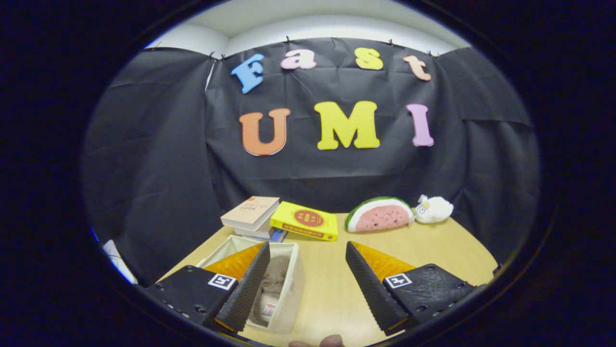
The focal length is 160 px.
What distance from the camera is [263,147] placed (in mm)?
841

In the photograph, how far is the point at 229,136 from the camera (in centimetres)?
83.8

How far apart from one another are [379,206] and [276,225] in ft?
1.297

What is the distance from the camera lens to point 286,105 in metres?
0.787

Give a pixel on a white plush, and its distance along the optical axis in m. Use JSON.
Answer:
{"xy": [434, 209], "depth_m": 0.495}

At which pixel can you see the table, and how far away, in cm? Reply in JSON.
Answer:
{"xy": [331, 289], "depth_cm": 29.7}

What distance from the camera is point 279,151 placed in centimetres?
83.8

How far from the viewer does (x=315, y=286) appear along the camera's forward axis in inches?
12.48

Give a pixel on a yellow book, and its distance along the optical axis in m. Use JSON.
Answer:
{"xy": [305, 221], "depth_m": 0.561}

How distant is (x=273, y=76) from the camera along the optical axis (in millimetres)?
748

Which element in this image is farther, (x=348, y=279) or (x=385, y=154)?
(x=385, y=154)

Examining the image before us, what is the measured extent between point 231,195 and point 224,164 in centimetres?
24.9

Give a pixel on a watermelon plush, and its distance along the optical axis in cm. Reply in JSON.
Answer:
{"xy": [379, 215], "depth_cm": 54.4}

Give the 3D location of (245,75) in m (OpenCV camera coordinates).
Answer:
(-0.455, -0.783, 0.756)

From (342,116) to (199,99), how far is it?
3.209ft

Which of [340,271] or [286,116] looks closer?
[340,271]

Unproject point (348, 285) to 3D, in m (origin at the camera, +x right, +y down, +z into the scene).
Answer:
(0.098, 0.341, 0.307)

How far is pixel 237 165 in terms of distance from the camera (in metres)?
0.868

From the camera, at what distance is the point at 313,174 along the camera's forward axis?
0.843 meters

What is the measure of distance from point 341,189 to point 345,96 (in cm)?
59.6

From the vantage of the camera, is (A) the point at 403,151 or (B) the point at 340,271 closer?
(B) the point at 340,271
